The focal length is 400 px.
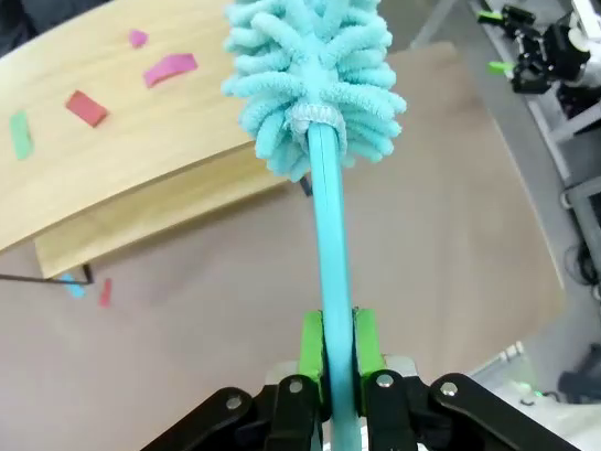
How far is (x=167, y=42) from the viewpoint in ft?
1.06

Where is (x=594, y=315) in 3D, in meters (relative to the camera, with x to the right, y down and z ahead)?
(1.548, 0.487, 1.672)

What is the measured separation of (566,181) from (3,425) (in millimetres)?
2377

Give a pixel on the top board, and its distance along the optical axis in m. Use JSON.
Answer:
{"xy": [121, 168], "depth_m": 0.301}

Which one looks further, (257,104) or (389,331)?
(389,331)

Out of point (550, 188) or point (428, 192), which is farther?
point (550, 188)

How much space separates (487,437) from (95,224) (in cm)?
50.0

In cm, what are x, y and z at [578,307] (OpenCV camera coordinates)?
(141.3, 42.5, 167.0)

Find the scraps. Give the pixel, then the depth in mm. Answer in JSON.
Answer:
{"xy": [86, 108], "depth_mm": 305}

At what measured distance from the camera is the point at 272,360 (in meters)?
0.62

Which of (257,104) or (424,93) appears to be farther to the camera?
(424,93)

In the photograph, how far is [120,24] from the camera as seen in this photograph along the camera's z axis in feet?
1.05

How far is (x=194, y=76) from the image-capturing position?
1.044ft

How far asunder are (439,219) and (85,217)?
56.6cm

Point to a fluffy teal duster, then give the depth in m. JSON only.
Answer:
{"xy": [310, 52], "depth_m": 0.132}

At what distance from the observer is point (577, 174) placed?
1789 millimetres

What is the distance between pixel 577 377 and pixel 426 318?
1.51m

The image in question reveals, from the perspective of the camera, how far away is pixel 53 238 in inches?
18.17

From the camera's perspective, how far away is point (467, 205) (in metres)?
0.69

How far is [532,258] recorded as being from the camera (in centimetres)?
68.8
